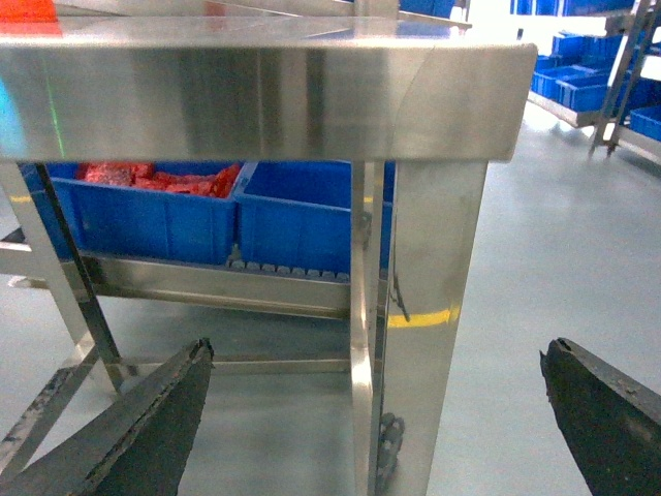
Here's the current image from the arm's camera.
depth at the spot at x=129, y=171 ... 105.2 cm.
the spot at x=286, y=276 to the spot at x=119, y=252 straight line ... 38.7 cm.
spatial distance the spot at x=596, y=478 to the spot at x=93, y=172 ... 118.0 cm.
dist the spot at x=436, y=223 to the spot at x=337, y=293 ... 77.8 cm.
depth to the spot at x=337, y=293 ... 95.6 cm.
